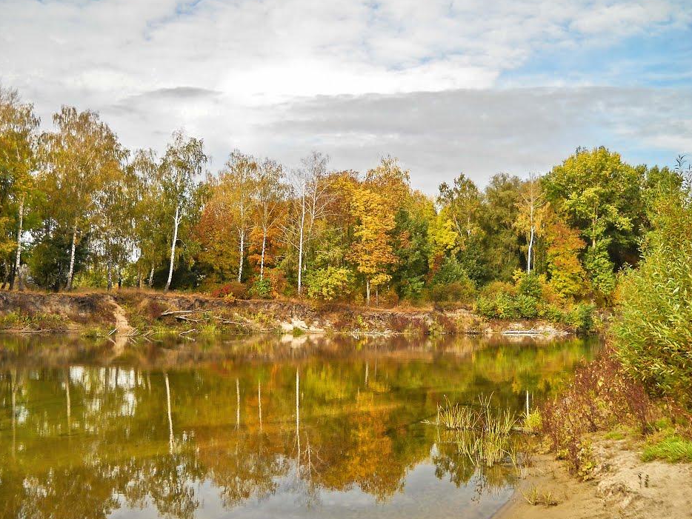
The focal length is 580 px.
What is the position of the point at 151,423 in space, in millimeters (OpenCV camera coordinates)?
(-5427, 4567, 16124)

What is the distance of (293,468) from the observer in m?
12.3

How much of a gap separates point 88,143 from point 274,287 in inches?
788

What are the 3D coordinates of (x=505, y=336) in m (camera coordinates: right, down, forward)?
(13.95, 6.73, 50.69)

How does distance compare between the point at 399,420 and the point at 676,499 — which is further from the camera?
the point at 399,420

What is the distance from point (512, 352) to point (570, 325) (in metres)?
18.6

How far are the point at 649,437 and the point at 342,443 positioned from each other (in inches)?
266

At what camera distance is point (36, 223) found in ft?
149

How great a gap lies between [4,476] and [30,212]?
39557mm

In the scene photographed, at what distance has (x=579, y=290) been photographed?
5638 cm

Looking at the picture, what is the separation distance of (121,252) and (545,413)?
44532 mm

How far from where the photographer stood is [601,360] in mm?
19077

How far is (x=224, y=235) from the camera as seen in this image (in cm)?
5534

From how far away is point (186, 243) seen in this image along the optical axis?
5208cm

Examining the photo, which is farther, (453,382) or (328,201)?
(328,201)

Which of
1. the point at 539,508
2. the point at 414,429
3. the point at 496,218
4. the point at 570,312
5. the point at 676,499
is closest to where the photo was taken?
the point at 676,499

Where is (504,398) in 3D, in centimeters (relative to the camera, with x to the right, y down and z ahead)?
(547, 482, 2010)

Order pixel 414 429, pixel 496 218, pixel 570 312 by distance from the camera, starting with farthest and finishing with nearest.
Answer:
pixel 496 218 → pixel 570 312 → pixel 414 429

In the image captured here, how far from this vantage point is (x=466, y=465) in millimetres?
12397

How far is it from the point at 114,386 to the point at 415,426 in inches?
472

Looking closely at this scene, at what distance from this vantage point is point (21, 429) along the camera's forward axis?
48.9 feet

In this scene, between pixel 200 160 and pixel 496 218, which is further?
pixel 496 218

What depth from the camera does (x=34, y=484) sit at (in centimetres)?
1069
